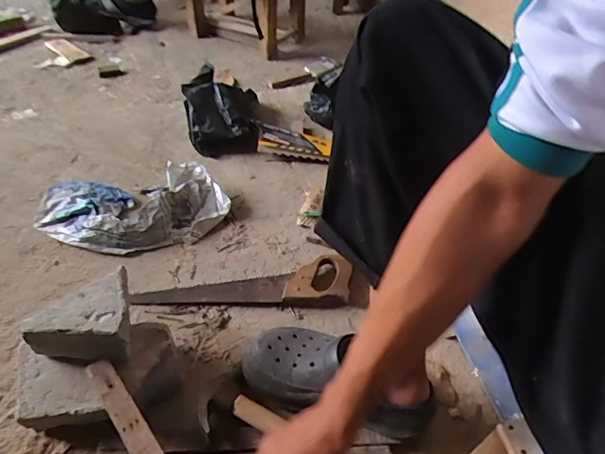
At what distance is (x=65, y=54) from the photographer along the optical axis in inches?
53.24

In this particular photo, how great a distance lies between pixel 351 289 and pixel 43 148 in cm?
77.7

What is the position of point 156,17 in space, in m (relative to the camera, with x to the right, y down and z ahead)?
(-0.495, -0.713, 1.553)

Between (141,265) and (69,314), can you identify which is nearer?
(69,314)

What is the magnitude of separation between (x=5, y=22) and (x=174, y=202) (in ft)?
3.428

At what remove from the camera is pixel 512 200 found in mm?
326

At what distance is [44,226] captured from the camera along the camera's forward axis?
2.859 feet

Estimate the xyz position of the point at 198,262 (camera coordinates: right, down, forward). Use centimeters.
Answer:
(-19.0, 6.5, 83.4)

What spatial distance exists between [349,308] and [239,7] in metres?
1.343

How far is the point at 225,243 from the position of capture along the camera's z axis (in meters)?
0.872

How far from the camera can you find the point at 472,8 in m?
1.157

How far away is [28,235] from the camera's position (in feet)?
2.857

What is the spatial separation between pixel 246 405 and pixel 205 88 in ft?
2.339

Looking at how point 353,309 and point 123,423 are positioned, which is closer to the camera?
point 123,423

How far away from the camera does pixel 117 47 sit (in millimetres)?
1451

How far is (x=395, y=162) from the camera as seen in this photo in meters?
0.461

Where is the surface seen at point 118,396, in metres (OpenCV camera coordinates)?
(-0.231, 0.213, 0.574)

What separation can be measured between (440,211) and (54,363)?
0.558 metres

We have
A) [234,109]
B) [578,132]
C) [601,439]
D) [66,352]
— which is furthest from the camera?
[234,109]

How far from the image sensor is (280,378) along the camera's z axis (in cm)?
62.5

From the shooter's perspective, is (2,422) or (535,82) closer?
(535,82)

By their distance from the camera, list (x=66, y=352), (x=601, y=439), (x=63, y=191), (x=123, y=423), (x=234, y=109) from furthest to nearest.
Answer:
(x=234, y=109) > (x=63, y=191) > (x=66, y=352) > (x=123, y=423) > (x=601, y=439)

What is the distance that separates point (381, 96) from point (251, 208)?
56.8 cm
